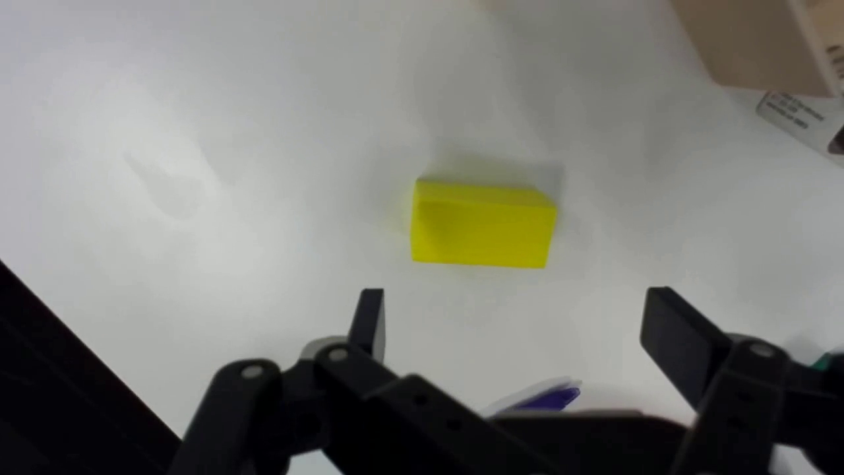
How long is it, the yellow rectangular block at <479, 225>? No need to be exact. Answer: approximately 6 centimetres
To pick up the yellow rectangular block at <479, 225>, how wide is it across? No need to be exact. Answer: approximately 4 centimetres
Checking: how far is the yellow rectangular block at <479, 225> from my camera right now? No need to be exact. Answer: approximately 20 centimetres
